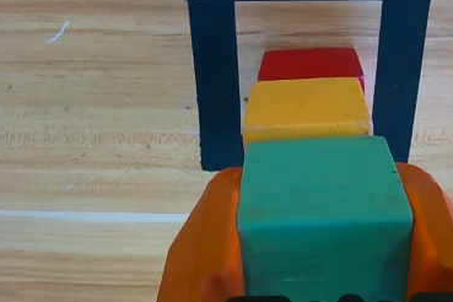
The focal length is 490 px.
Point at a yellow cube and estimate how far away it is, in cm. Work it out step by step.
Location: (318, 107)
Opposite edges: (246, 114), (366, 103)
Size in pixels = √((366 − 246)² + (114 − 103)²) = 121 px
Actual size ≈ 3.8 cm
Depth = focal length × actual size / size in pixels = 490 × 3.8 / 121 = 15.4 cm
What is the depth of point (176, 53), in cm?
21.5
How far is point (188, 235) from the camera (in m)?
0.111
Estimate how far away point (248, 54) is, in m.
0.215
